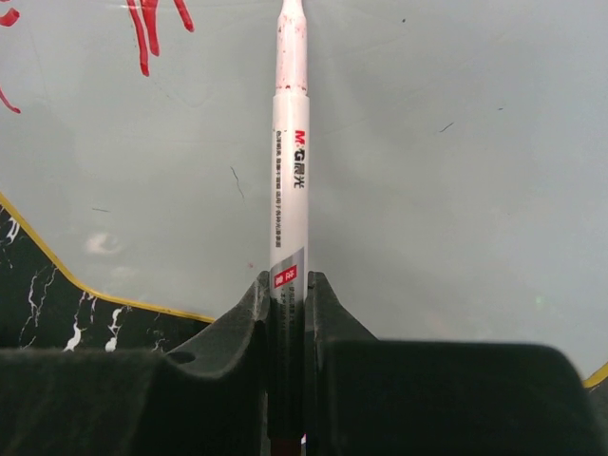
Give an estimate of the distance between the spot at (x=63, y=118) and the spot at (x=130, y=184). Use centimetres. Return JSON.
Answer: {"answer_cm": 4}
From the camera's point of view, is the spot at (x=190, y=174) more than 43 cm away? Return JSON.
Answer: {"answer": false}
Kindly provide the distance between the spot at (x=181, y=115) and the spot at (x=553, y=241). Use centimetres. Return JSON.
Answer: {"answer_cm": 15}
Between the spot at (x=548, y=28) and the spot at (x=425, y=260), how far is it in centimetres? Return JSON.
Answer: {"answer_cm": 10}
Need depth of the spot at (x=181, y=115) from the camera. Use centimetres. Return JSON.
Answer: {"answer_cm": 16}
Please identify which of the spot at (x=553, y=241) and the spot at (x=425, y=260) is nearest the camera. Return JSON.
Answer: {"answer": "spot at (x=553, y=241)"}
